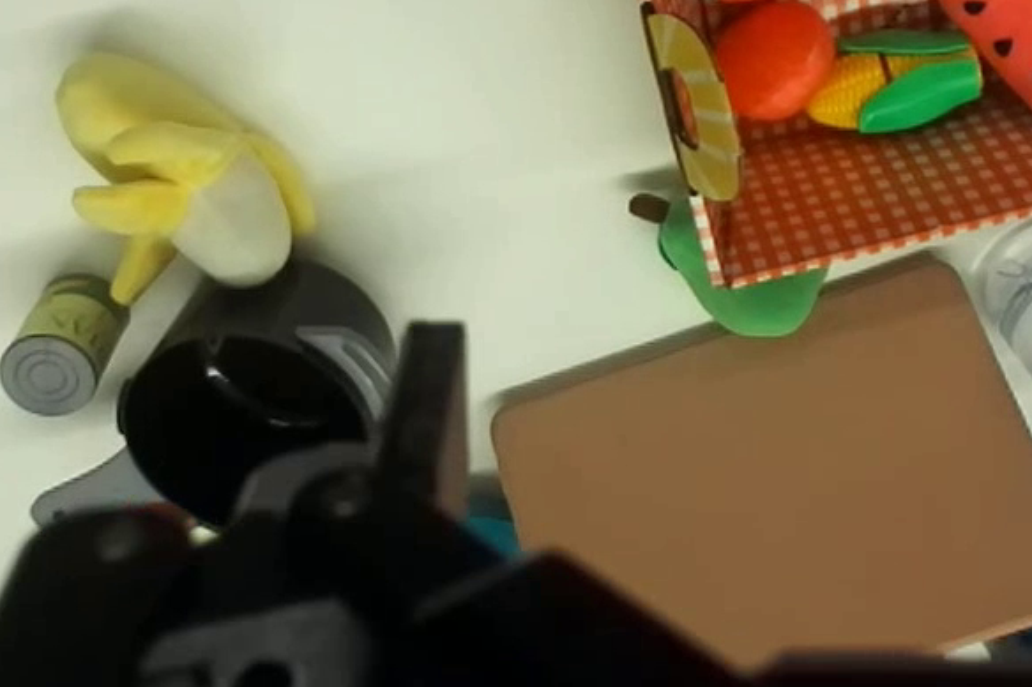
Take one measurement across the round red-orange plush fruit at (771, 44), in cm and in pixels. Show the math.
Real size ≈ 5.1 cm
Edge pixels: (756, 5), (798, 112)
Apparent size = √((798 - 756)² + (112 - 5)²) = 115 px
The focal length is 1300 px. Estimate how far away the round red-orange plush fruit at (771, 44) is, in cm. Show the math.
Distance = focal length × real size / apparent size = 1300 × 5.1 / 115 = 57.7 cm
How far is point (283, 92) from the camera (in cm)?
60.7
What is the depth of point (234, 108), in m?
0.609
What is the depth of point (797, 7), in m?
0.571
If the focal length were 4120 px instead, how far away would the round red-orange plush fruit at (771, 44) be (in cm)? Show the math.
Distance = focal length × real size / apparent size = 4120 × 5.1 / 115 = 182.7 cm
